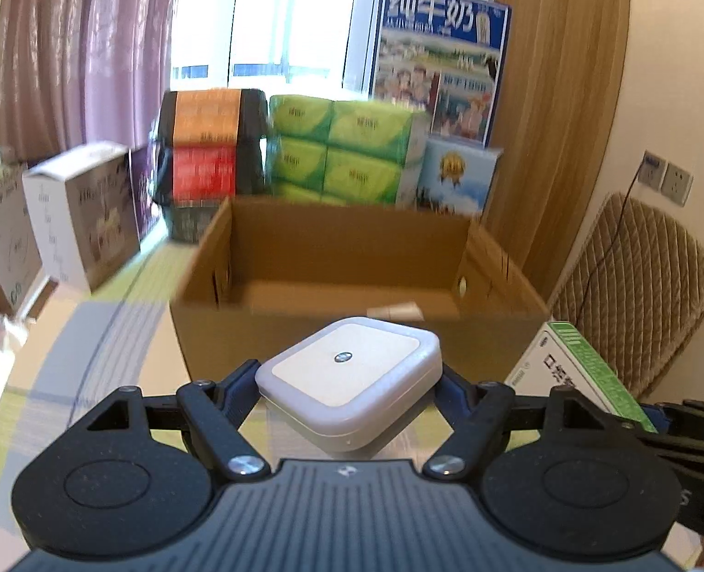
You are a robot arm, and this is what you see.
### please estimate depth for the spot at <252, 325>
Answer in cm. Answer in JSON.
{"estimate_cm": 24.9}

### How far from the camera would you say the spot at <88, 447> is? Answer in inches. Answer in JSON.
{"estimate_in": 2.1}

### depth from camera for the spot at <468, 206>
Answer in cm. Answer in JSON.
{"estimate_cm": 56.1}

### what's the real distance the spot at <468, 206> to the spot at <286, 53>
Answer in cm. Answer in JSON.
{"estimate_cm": 122.3}

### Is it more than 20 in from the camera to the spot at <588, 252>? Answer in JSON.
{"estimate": true}

